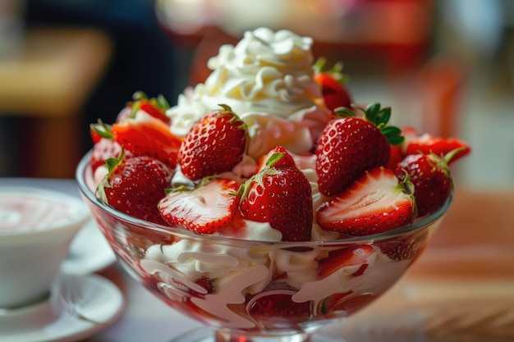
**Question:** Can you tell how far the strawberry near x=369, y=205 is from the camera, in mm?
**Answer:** Around 428 mm.

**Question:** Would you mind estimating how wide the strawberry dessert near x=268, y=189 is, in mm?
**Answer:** I'd say 140 mm.

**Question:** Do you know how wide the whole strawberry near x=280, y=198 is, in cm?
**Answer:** 2.7 cm or so.

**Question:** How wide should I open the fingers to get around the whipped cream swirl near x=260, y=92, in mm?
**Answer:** Around 61 mm, I'd say.

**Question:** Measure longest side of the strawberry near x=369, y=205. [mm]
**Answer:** 37 mm.

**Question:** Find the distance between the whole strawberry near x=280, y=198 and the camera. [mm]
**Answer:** Its depth is about 411 mm.

